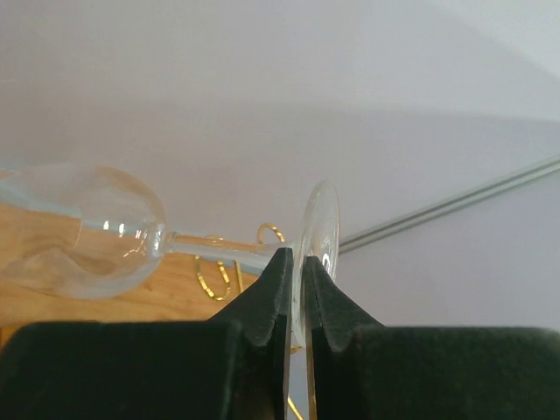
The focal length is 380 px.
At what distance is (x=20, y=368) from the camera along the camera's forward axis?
32 mm

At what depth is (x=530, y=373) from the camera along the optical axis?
0.098 feet

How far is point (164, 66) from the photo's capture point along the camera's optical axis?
0.430m

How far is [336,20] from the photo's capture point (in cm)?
41.6

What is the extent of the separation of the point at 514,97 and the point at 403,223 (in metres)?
0.410

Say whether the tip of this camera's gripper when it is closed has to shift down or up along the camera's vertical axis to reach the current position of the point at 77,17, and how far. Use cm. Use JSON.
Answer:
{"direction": "up", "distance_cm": 20.1}

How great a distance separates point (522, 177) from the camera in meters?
0.819

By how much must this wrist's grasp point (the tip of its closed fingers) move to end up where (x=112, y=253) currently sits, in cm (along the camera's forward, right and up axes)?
(2.3, -8.2, 0.1)

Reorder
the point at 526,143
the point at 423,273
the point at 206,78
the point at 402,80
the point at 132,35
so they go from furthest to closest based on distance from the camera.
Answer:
the point at 423,273 → the point at 526,143 → the point at 402,80 → the point at 206,78 → the point at 132,35

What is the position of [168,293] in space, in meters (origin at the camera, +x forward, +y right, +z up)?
(0.709, -0.206, -0.155)

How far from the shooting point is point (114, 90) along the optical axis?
446 millimetres

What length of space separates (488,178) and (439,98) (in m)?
0.376

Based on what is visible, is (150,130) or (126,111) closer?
(126,111)

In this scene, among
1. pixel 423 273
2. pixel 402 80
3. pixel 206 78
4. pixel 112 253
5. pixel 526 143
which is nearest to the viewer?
pixel 112 253

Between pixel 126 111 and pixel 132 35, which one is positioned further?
pixel 126 111

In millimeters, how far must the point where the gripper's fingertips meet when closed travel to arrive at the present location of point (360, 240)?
853

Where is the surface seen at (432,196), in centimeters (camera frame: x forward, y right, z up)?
(86.4, 35.7, 3.2)

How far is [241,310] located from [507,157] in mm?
840

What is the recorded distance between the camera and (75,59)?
0.403 m

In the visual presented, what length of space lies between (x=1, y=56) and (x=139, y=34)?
0.135 metres

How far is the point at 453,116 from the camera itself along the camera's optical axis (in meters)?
0.605

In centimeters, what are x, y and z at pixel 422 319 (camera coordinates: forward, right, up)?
(85.3, 33.0, -25.4)

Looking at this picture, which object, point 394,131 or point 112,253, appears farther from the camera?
point 394,131

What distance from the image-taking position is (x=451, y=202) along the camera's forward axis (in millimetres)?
882

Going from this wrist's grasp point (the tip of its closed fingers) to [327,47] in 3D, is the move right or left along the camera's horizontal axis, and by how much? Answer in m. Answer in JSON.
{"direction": "right", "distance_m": 0.050}

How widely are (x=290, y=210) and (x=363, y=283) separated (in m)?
0.311

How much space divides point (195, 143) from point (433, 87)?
1.165ft
